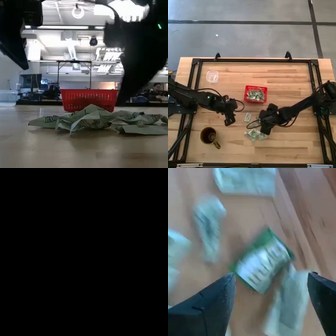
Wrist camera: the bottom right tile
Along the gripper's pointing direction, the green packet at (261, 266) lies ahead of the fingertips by 0.018 m.
